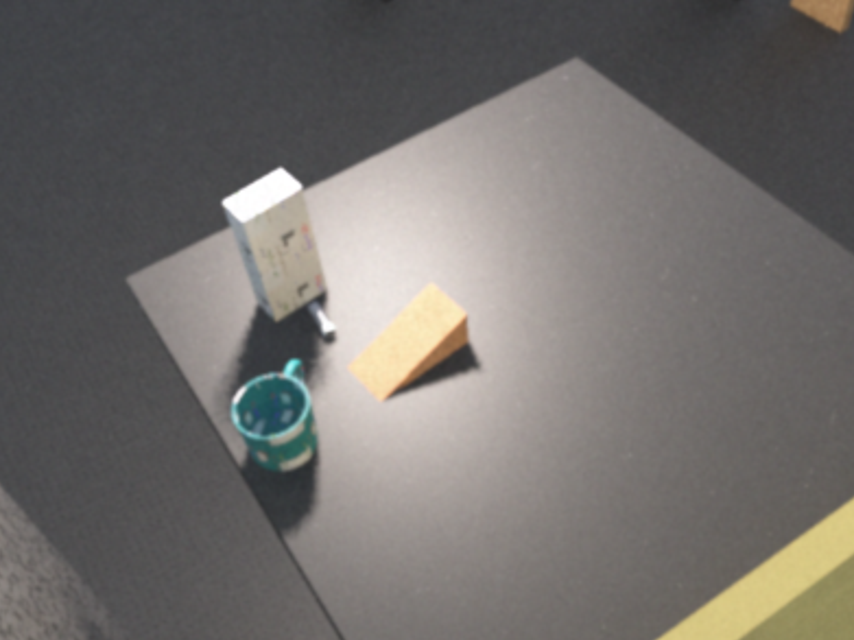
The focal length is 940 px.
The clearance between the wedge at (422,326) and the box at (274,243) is 12 centimetres.
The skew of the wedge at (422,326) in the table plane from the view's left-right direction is 38°.
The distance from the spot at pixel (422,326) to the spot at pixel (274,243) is 19 centimetres.
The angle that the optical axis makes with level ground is 50°.
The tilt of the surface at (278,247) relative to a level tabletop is 90°.
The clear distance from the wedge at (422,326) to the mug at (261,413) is 6 centimetres.
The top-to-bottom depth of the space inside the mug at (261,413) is 6 centimetres.
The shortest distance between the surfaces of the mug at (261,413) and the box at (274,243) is 10 centimetres.
